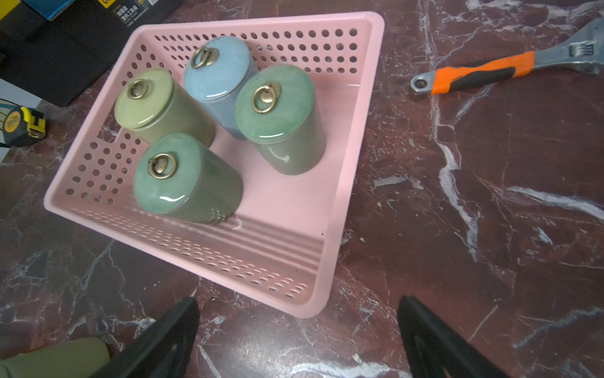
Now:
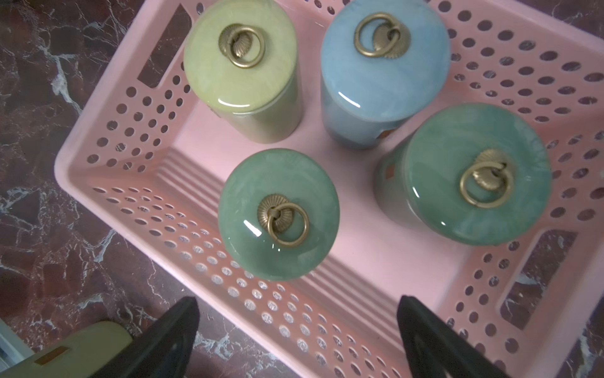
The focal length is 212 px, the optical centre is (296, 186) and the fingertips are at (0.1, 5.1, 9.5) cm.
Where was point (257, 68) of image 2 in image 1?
[146, 97]
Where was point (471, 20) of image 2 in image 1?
[269, 35]
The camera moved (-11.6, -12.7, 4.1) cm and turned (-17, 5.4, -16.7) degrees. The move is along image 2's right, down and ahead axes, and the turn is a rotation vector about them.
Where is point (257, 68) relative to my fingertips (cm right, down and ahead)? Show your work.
Same point in image 1: (146, 97)
Lens distortion: small
With the camera's turn undone = (146, 97) rotated by (17, -5.4, 16.7) degrees = (125, -64)
Shift in x = 125 - 257 = -132 px
Pixels from centre = 125 - 296 = -171 px
Depth = (focal length * move right - pixels from centre * move ahead) / shift = (212 * (-11.6) - (-171) * 4.1) / (-132) = (-2459.2 - (-701.1)) / (-132) = -1758.1 / (-132) = 13.3 cm
Right of the camera ~ -2.5 cm
Down from the camera ~ -6.9 cm
Offset = (right, down, depth) - fingertips = (-2.5, -6.9, 13.3) - (0.1, 5.1, 9.5) = (-2.6, -12.0, 3.8) cm
Would the fingertips close on that exact spot? no
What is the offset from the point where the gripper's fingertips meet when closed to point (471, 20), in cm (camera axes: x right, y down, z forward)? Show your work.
Same point in image 1: (269, 35)
Lens distortion: small
With the camera's turn undone = (269, 35) rotated by (17, -5.4, 16.7) degrees = (308, -97)
Shift in x = 308 - 471 = -163 px
Pixels from centre = 308 - 296 = 12 px
Depth = (focal length * move right - pixels from centre * move ahead) / shift = (212 * (-11.6) - 12 * 4.1) / (-163) = (-2459.2 - 49.2) / (-163) = -2508.4 / (-163) = 15.4 cm
Right of the camera ~ 12.7 cm
Down from the camera ~ -11.2 cm
Offset = (right, down, depth) - fingertips = (12.7, -11.2, 15.4) - (0.1, 5.1, 9.5) = (12.6, -16.3, 5.9) cm
Would the fingertips close on that exact spot? no
